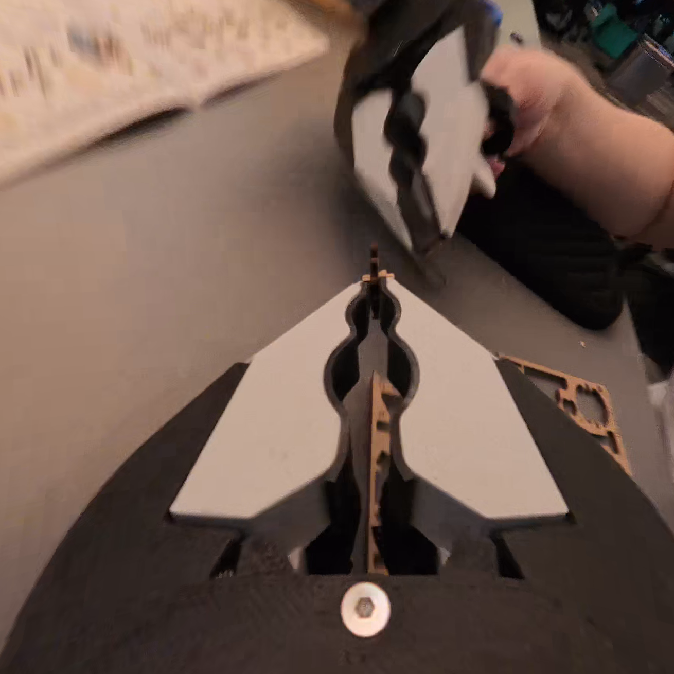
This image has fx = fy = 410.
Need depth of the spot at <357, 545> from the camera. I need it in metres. Its depth is about 0.163 m.
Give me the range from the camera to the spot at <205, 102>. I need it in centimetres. Approximately 24.1 cm.
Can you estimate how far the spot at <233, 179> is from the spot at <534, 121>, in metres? approx 0.194 m
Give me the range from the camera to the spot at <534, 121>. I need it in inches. Around 9.9 in.
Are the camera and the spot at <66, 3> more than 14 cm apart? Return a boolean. True
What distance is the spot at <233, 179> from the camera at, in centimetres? About 22.3 cm from the camera.
